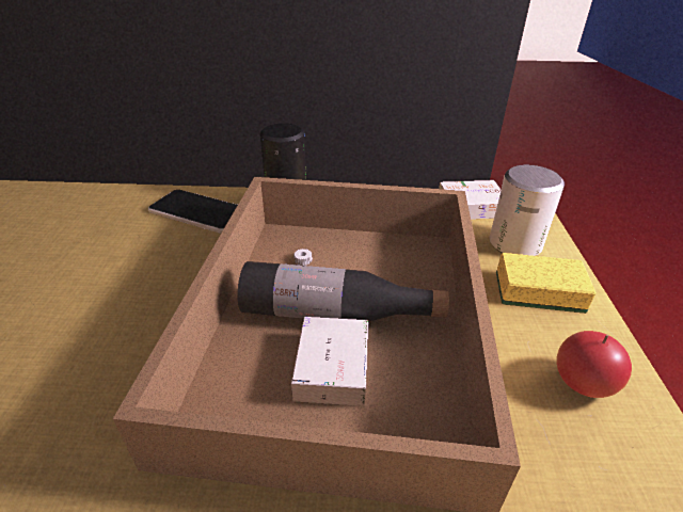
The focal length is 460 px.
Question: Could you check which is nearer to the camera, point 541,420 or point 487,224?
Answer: point 541,420

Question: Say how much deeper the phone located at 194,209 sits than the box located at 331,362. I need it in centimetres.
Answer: 27.0 cm

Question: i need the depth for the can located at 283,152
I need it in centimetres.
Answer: 67.0 cm

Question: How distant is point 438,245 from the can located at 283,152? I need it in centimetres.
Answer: 26.2 cm

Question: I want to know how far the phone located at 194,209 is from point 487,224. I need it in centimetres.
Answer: 45.5 cm

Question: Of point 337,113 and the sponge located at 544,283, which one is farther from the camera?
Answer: point 337,113

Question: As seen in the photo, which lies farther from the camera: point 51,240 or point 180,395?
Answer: point 51,240

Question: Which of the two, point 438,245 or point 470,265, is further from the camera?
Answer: point 438,245

